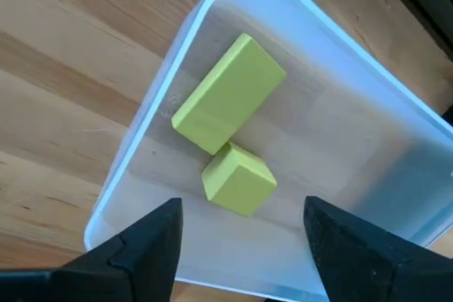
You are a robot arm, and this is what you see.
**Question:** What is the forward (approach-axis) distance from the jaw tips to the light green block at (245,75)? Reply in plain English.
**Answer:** The approach depth from the fingertips to the light green block at (245,75) is about 57 mm.

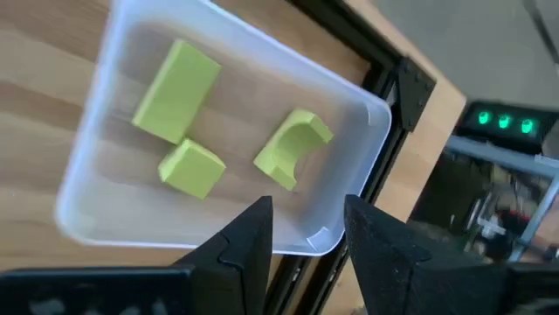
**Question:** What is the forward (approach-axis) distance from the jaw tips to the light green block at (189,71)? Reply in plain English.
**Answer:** The approach depth from the fingertips to the light green block at (189,71) is about 94 mm.

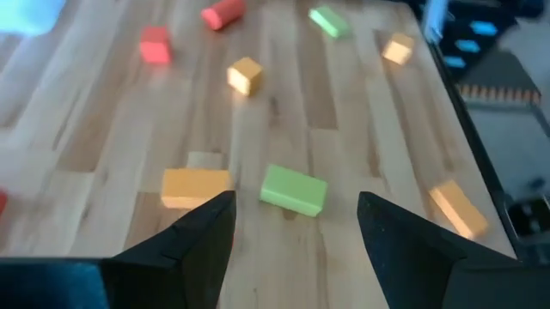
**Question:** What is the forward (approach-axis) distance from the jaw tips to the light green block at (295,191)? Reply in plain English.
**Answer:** The approach depth from the fingertips to the light green block at (295,191) is about 143 mm.

